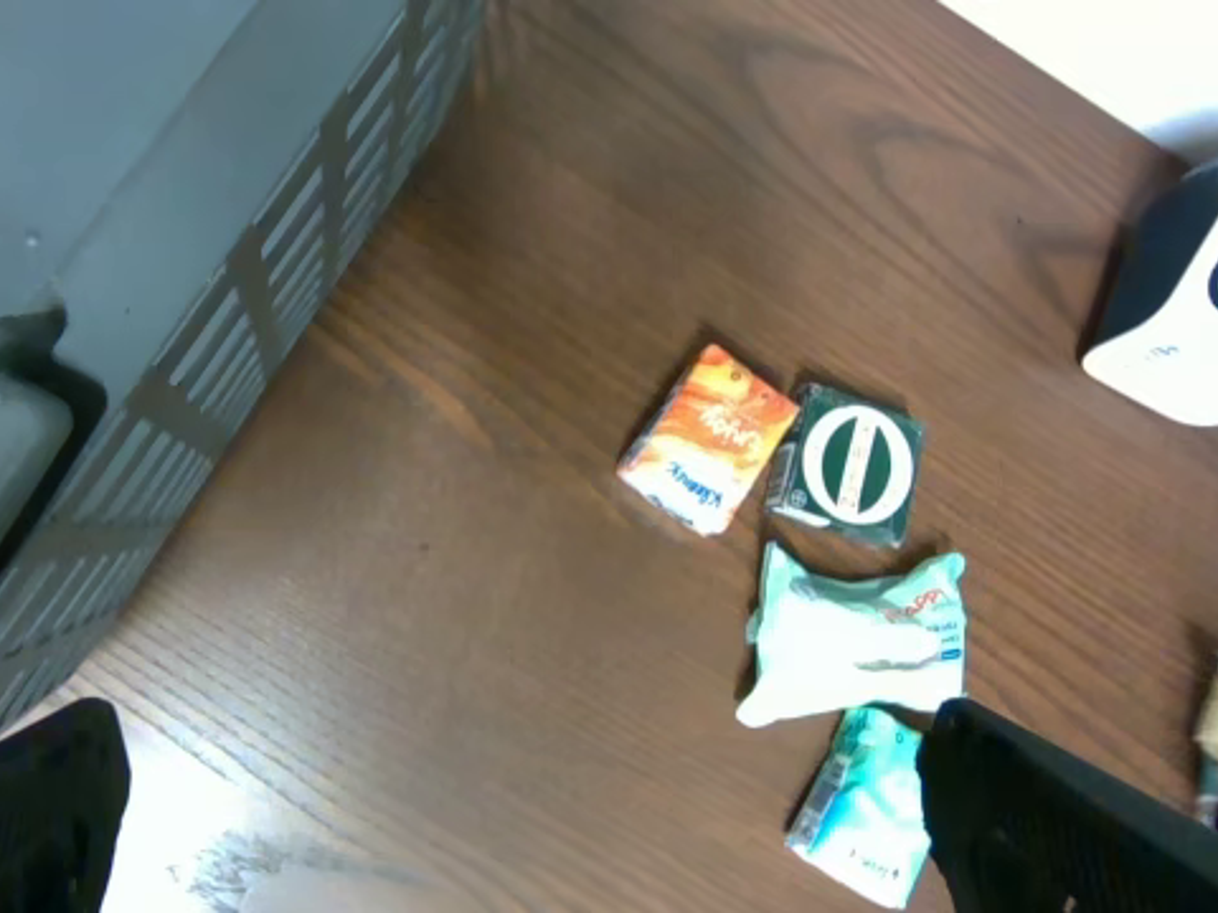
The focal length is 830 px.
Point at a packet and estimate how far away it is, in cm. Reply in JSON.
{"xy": [856, 642], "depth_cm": 36.6}
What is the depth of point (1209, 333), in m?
0.393
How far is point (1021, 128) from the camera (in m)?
0.458
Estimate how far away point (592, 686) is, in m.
0.378
